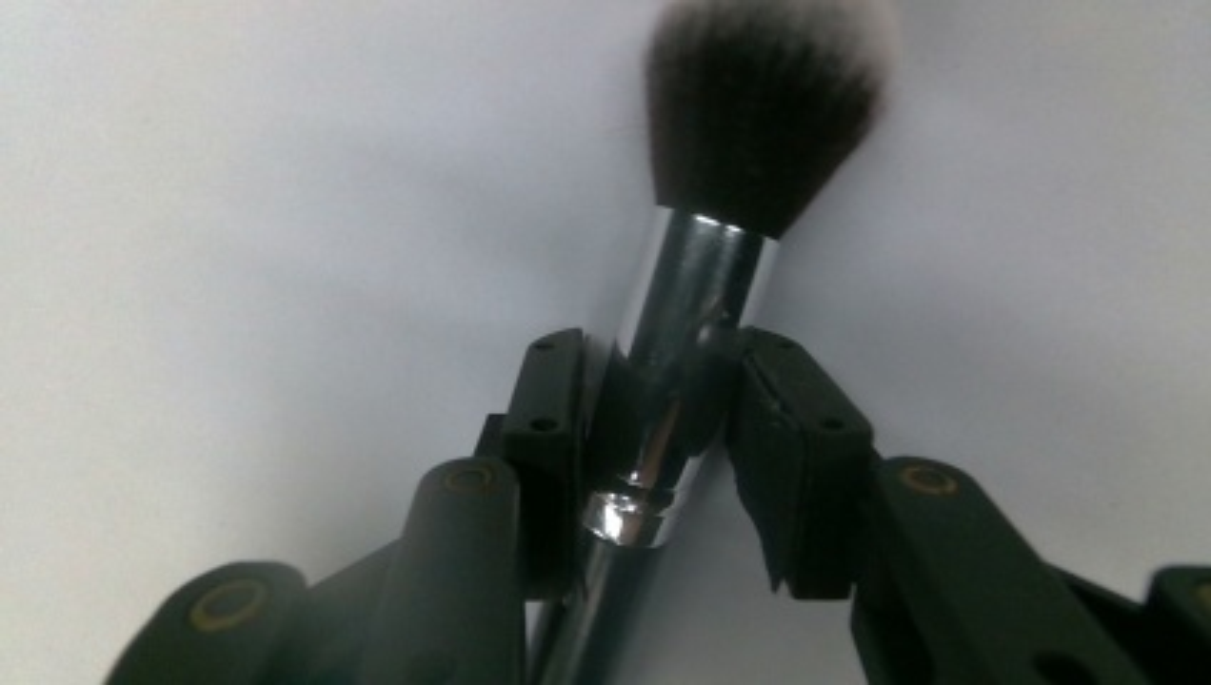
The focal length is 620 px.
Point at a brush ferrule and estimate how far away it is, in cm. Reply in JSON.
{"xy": [675, 358], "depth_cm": 7.8}
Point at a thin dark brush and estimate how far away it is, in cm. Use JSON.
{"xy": [766, 67], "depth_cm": 6.7}
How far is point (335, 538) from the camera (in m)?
0.119
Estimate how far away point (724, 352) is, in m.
0.080
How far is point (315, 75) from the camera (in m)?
0.105
